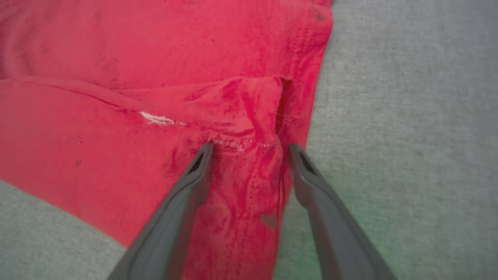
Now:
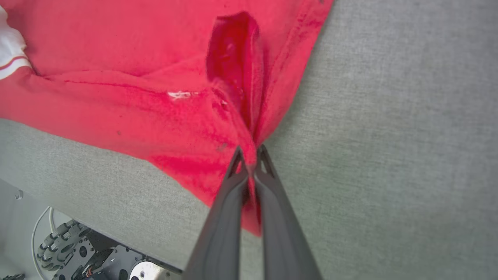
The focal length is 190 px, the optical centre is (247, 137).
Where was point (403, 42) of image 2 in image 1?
[406, 212]
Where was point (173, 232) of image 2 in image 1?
out of view
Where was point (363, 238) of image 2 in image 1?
out of view
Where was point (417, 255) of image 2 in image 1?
out of view
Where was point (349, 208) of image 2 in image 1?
out of view
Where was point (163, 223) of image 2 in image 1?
out of view
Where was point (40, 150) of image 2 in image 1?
out of view
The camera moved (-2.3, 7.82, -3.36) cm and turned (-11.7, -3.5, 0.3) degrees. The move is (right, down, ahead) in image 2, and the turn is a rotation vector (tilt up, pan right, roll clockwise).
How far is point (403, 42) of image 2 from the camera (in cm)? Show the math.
In image 1: (406, 212)
Lens distortion: too large to triangulate
Estimated depth ≈ 11.7 cm
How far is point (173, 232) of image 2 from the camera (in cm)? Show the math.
In image 1: out of view, so can't triangulate
Estimated depth ≈ 15.2 cm
